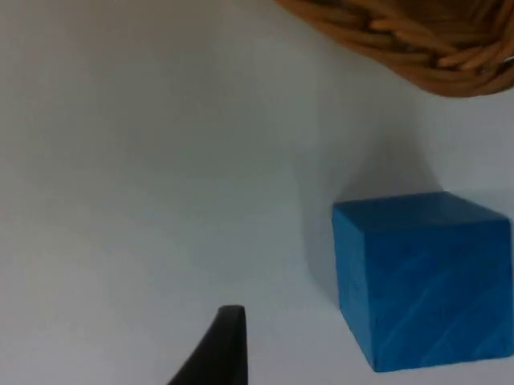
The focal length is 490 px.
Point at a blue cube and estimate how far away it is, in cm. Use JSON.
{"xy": [423, 264], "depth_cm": 15.5}
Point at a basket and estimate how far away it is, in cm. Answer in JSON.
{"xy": [450, 47], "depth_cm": 13.5}
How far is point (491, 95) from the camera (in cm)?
19.3
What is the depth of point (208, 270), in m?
0.20
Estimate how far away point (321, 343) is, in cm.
21.1
